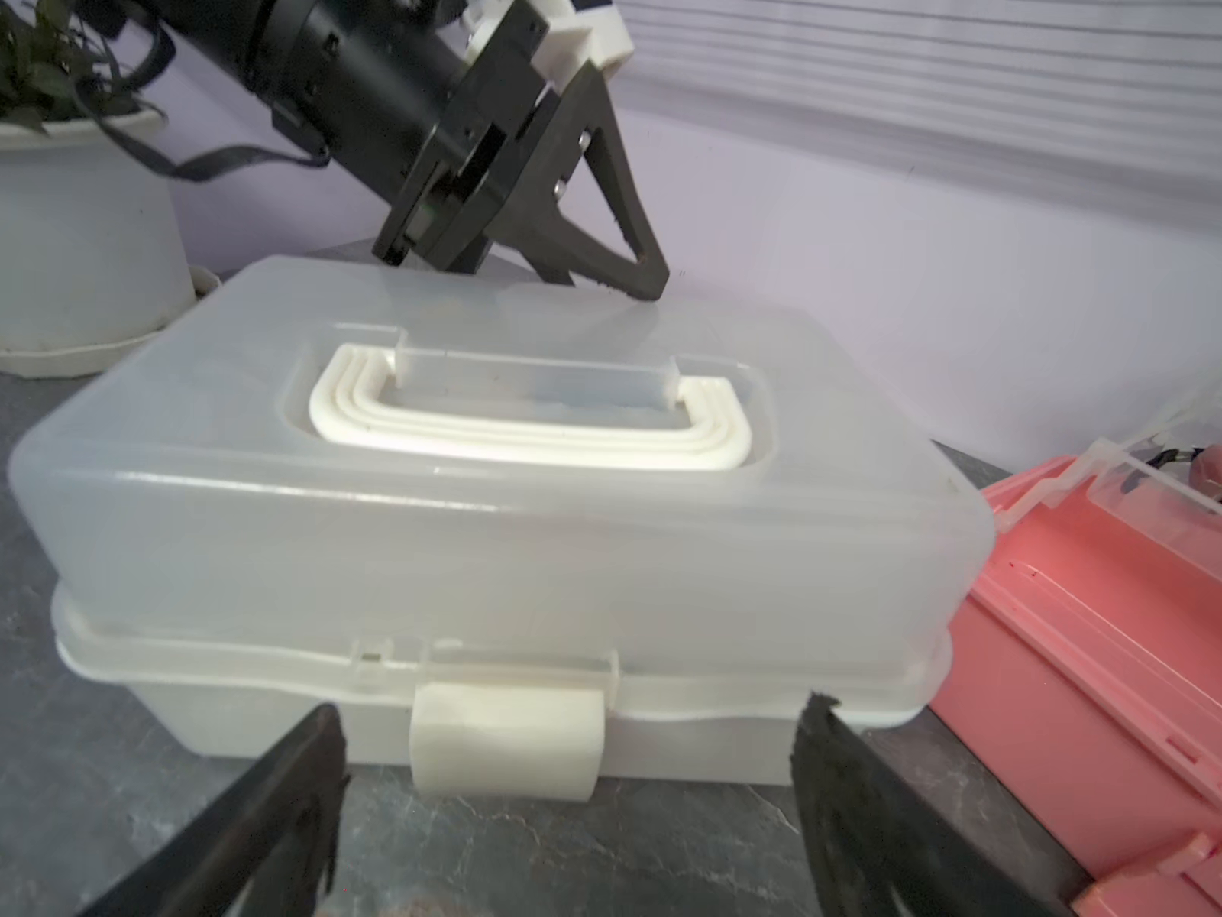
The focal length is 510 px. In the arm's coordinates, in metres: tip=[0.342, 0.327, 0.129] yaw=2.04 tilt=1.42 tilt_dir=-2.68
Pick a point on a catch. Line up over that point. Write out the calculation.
Catch: at (506, 743)
Spot straight below the gripper: below the image
Offset right in the image ≈ -0.012 m
Offset up in the image ≈ 0.024 m
Image right, in the arm's axes = (cos(yaw), sin(yaw)) = (cos(2.04), sin(2.04)) = (-0.452, 0.892)
Image up, in the arm's axes = (-sin(yaw), cos(yaw)) = (-0.892, -0.452)
Move = offset right · image right + offset up · image up = -0.012 · (-0.452, 0.892) + 0.024 · (-0.892, -0.452) = (-0.016, -0.022) m
New position = tip + move = (0.342, 0.327) + (-0.016, -0.022) = (0.326, 0.305) m
Length of the move = √((-0.016)² + (-0.022)²) = 0.027 m
Already lined up (within 0.02 m)? 0.027 ≥ 0.02, so no
